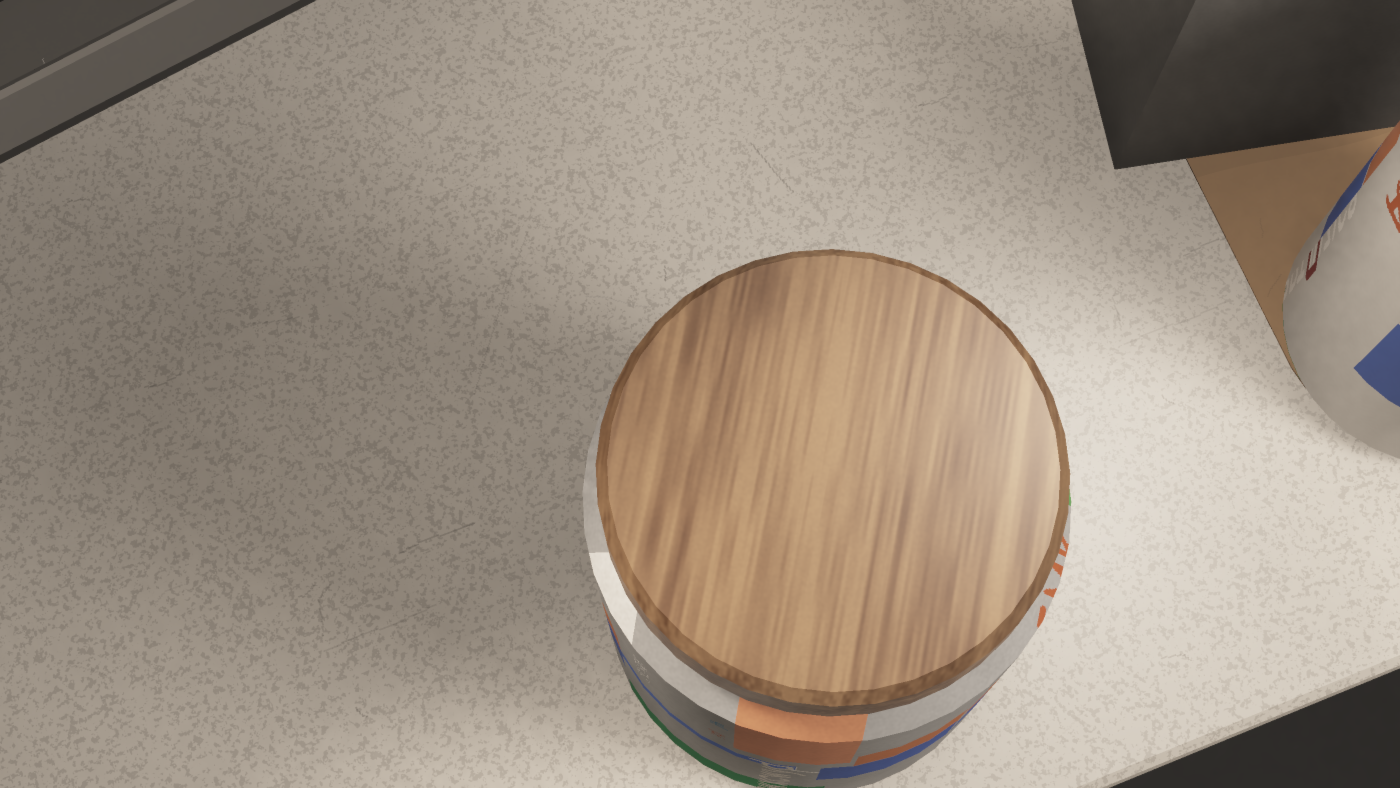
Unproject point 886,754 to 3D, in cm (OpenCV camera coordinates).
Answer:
(3.4, 6.6, 34.1)

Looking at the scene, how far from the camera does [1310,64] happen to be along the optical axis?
0.40m

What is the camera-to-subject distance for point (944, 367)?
0.31 m

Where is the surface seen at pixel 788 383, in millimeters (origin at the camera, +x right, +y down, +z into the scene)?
(15, -2, 310)

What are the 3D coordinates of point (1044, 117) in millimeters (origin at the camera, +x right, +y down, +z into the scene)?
(83, -66, 446)

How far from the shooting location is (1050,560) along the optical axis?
11.89 inches

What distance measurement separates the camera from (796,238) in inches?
17.18

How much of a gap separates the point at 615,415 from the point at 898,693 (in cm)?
6.5

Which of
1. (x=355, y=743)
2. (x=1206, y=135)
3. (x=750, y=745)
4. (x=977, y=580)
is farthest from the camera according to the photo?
(x=1206, y=135)

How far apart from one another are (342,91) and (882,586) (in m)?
0.22

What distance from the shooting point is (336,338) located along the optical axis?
430 millimetres

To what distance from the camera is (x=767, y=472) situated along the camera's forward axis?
1.003 feet

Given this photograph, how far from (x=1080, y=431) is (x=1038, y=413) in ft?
0.38

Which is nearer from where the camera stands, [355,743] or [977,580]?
[977,580]

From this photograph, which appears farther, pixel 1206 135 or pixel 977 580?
pixel 1206 135

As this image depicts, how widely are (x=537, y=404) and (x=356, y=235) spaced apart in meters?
0.06

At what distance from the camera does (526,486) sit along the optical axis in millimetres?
418

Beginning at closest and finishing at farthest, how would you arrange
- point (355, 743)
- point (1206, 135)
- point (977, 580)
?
point (977, 580) → point (355, 743) → point (1206, 135)

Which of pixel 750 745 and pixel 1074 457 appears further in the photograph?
pixel 1074 457

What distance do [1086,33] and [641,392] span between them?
0.19 meters

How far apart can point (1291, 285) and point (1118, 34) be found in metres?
0.07

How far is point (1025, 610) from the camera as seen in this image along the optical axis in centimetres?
30.0

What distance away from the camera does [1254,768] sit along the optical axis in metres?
1.33
